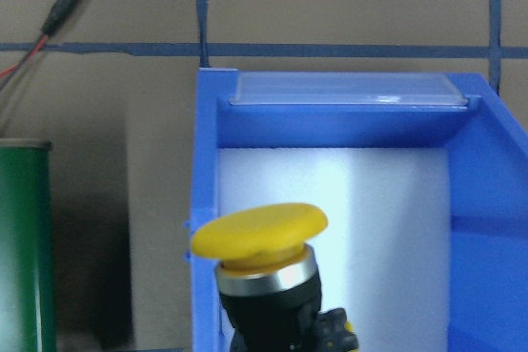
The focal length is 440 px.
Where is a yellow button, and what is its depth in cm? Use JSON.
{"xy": [261, 238], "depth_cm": 13.3}
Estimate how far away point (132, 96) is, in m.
0.336
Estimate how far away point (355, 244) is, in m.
0.348
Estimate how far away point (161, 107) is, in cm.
33.8
